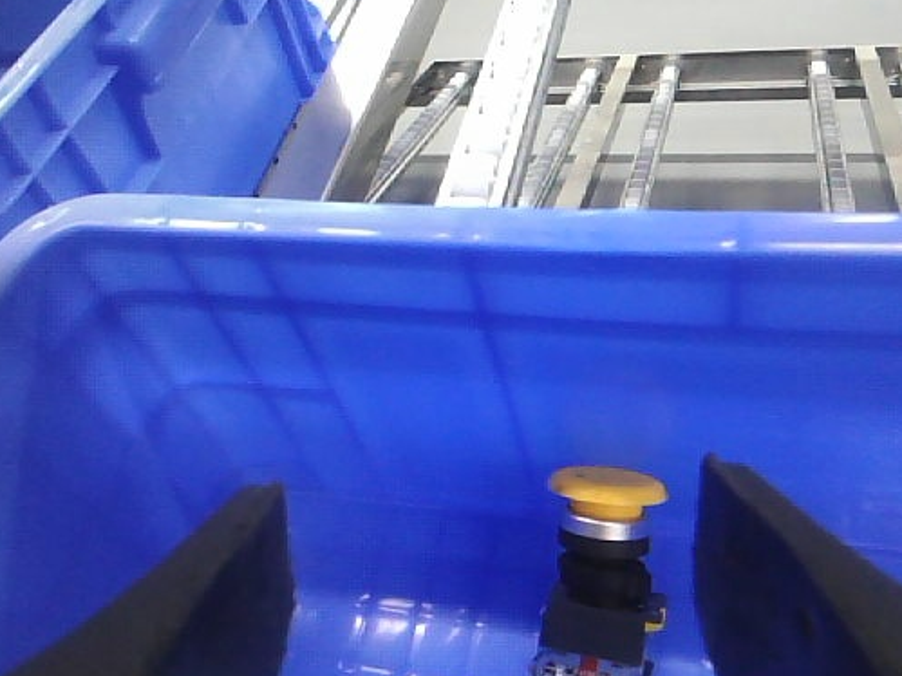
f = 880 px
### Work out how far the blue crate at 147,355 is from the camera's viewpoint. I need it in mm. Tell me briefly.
Estimated at 290mm.

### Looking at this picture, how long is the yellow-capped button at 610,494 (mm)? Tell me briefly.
About 33mm.

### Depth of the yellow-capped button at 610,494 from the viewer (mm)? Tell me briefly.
Somewhere near 266mm.

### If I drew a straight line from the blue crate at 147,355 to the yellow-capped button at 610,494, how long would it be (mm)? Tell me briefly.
Somewhere around 155mm.

